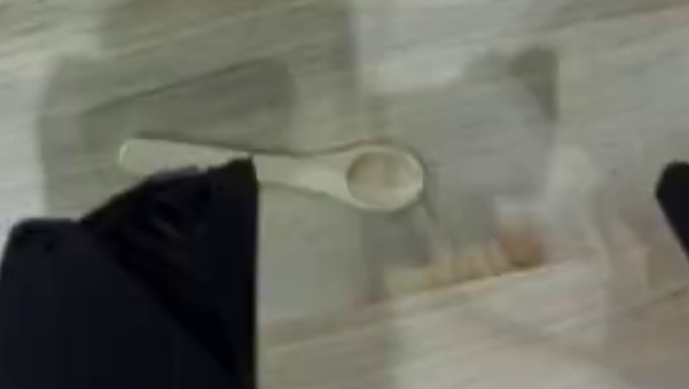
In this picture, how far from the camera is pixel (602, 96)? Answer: 0.352m
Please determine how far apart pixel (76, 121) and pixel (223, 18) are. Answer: 0.064m
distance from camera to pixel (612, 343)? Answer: 0.378m
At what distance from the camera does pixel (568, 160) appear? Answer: 0.355m
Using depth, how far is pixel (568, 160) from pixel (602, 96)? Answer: 0.028m
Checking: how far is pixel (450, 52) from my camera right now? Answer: 0.334m
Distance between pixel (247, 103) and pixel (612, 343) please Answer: 0.179m
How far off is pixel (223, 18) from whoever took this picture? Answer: 0.311m
